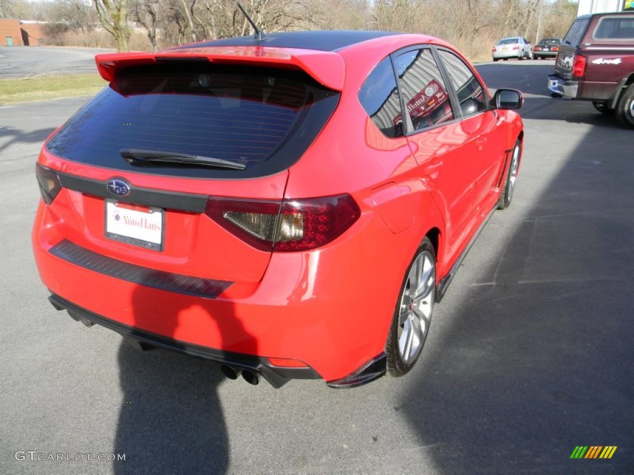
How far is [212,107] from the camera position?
2402 mm

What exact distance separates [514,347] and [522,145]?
3.55 metres

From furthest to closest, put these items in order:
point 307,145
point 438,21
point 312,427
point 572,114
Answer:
point 438,21 → point 572,114 → point 312,427 → point 307,145

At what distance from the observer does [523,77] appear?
23.3 meters

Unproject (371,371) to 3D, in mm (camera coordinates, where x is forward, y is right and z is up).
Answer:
(2457, 253, -619)

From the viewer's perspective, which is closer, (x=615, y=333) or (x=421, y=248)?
(x=421, y=248)

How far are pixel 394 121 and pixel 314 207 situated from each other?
83 centimetres

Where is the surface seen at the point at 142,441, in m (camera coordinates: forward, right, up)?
(2.48, -0.81, -0.95)

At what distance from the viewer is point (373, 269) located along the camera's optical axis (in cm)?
228

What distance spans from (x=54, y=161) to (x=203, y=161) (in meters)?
0.98

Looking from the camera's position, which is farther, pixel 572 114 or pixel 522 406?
pixel 572 114

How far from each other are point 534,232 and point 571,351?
225 cm

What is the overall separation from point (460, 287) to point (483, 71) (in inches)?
1008

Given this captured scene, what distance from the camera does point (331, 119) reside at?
7.37ft

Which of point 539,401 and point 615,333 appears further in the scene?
point 615,333

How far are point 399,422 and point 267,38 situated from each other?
2.20 meters

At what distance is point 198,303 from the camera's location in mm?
2176

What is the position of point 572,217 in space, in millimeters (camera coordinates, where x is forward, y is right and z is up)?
(5613, 2696, 212)

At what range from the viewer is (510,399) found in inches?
108

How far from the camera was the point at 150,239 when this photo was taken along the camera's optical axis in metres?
2.32

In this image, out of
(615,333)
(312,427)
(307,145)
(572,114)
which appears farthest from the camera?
(572,114)

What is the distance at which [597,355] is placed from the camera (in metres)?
3.12

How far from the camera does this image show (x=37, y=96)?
1756 cm
